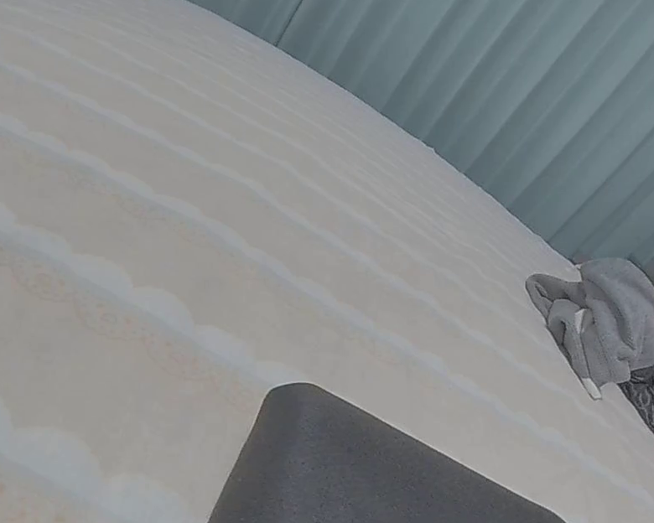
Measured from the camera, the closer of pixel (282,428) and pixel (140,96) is pixel (282,428).
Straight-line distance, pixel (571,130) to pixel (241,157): 149 cm.
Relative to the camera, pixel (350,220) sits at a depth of 36 cm.
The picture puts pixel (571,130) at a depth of 145 cm.
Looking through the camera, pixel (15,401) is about 10 cm away.
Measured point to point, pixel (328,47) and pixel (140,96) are 130 cm apart.
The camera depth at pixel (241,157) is 34 cm.
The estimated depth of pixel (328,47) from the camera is 149 cm.
